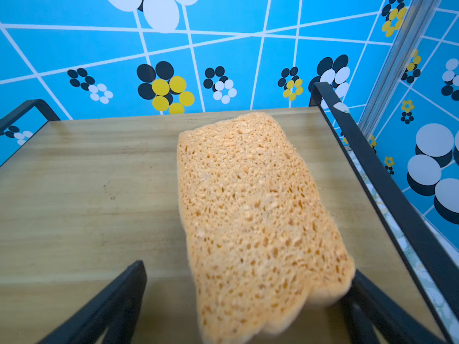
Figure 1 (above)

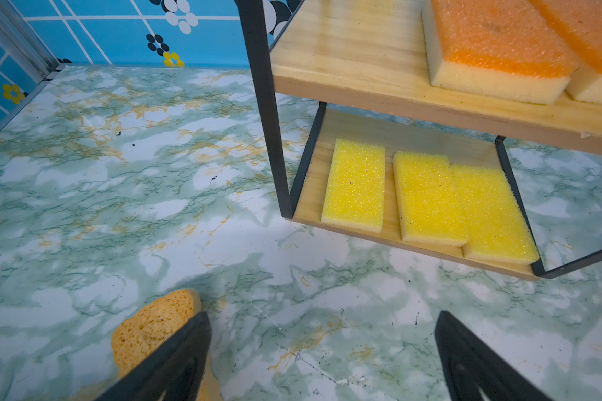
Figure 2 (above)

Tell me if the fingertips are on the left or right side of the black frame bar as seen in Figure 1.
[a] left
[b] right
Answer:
[a] left
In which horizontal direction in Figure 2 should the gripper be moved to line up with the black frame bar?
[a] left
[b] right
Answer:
[b] right
